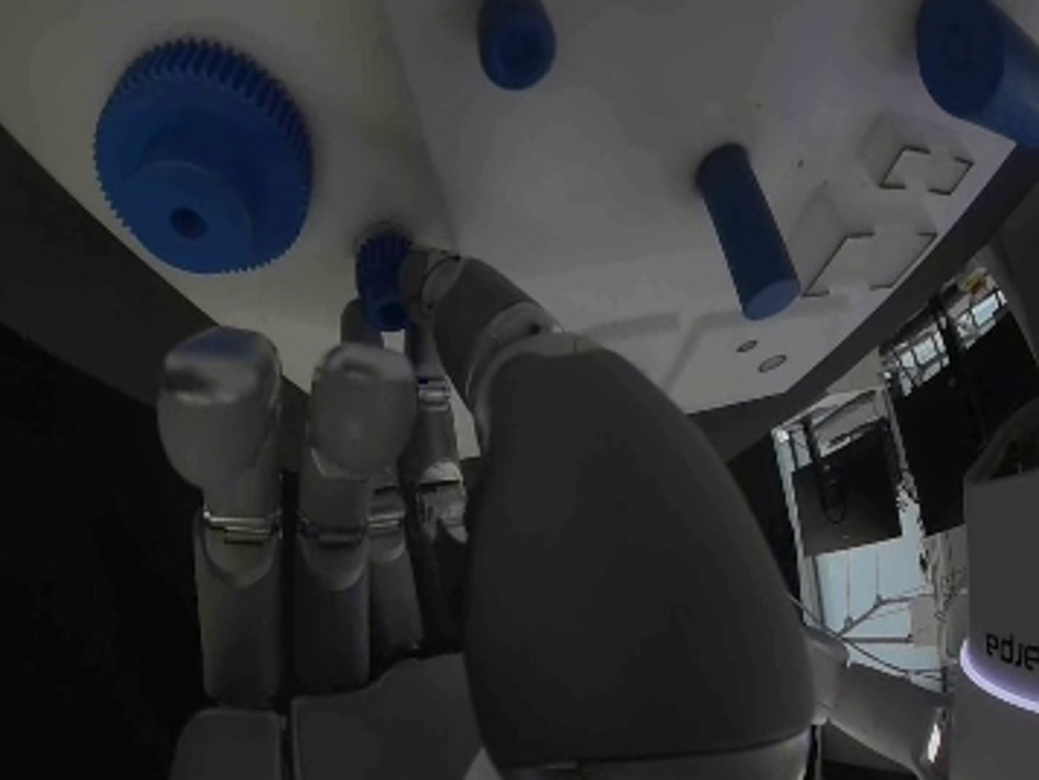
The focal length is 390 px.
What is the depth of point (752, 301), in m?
0.08
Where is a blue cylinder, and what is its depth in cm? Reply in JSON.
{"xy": [763, 277], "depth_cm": 7.8}
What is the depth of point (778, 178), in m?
0.11
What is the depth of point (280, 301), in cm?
14.2
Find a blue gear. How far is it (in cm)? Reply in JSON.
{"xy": [196, 146], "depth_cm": 6.4}
